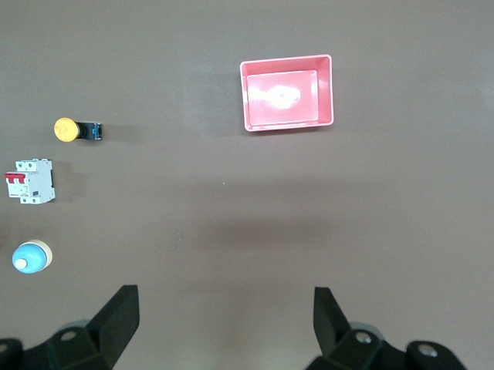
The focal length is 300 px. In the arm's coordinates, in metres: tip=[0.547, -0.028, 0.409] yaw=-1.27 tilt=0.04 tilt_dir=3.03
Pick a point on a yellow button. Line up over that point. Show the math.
Yellow button: at (65, 129)
Spot straight below the gripper: (244, 184)
Gap right in the image: about -0.286 m
Gap up in the image: about 0.105 m
Image right, in the arm's axes = (cos(yaw), sin(yaw)) = (cos(-1.27), sin(-1.27)) = (0.296, -0.955)
Image up, in the arm's axes = (-sin(yaw), cos(yaw)) = (0.955, 0.296)
Move = gap right * image right + gap up * image up = -0.286 * (0.296, -0.955) + 0.105 * (0.955, 0.296) = (0.016, 0.304) m
Target = tip + move = (0.547, -0.028) + (0.016, 0.304) = (0.563, 0.276) m
Length of the move = sqrt(0.016^2 + 0.304^2) = 0.304 m
Lined up to begin with (within 0.02 m)? 0.304 >= 0.02, so no
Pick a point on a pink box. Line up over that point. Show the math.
Pink box: at (287, 92)
Spot straight below the gripper: (244, 184)
Gap right in the image: about 0.080 m
Gap up in the image: about 0.169 m
Image right, in the arm's axes = (cos(yaw), sin(yaw)) = (cos(-1.27), sin(-1.27)) = (0.296, -0.955)
Image up, in the arm's axes = (-sin(yaw), cos(yaw)) = (0.955, 0.296)
Move = gap right * image right + gap up * image up = 0.080 * (0.296, -0.955) + 0.169 * (0.955, 0.296) = (0.185, -0.026) m
Target = tip + move = (0.547, -0.028) + (0.185, -0.026) = (0.732, -0.054) m
Length of the move = sqrt(0.185^2 + (-0.026)^2) = 0.187 m
Lined up to begin with (within 0.02 m)? 0.187 >= 0.02, so no
